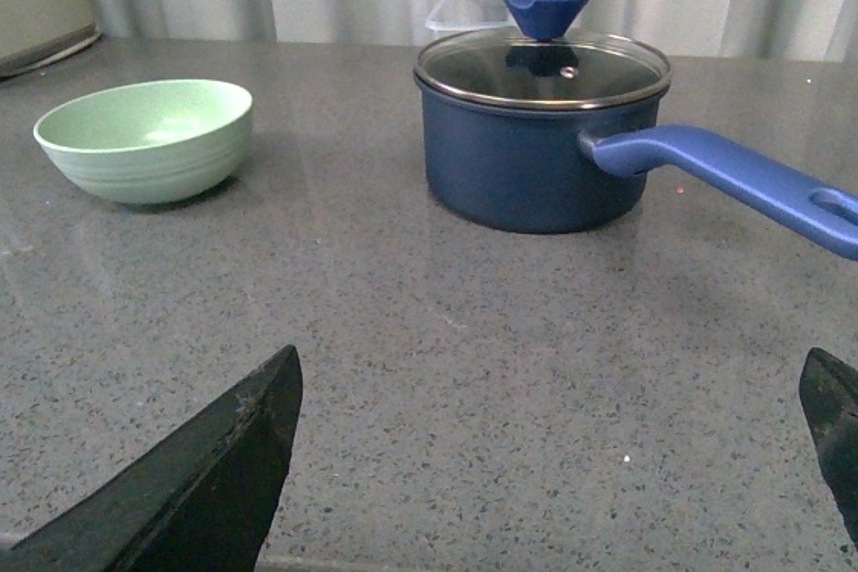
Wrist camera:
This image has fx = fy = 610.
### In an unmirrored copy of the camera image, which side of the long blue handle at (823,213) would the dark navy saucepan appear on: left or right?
Left.

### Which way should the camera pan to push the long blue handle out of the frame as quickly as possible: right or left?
Left.

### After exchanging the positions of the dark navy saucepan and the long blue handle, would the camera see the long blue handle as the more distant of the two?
Yes.

